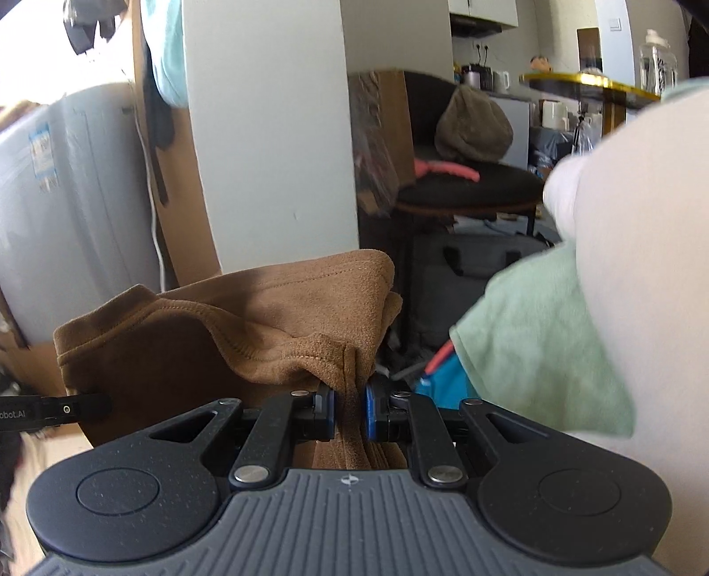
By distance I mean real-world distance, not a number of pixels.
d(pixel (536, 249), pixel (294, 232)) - 577 millimetres
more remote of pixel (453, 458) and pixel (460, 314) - pixel (460, 314)
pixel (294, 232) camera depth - 525 millimetres
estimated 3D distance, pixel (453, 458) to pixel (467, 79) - 3053 millimetres
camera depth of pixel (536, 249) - 712 millimetres
